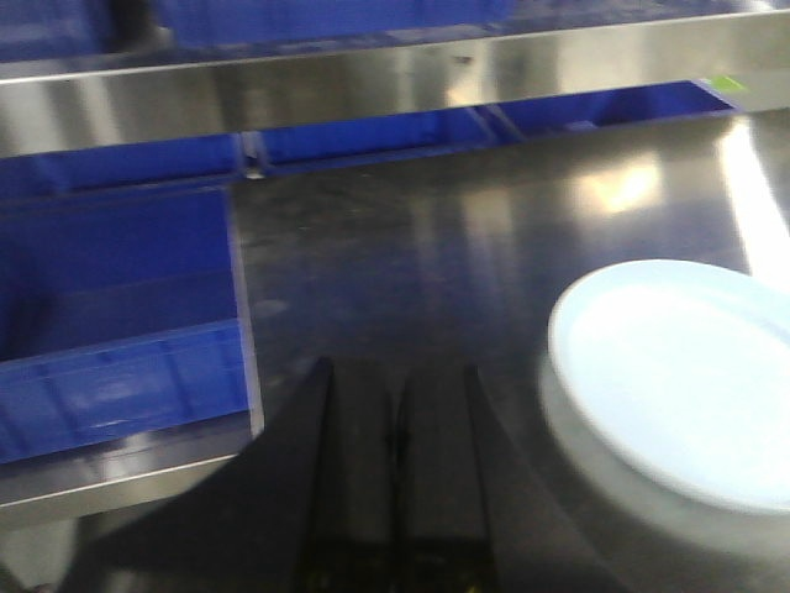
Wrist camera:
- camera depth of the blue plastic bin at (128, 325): 100.0 cm.
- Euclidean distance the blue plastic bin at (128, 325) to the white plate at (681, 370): 86.5 cm.
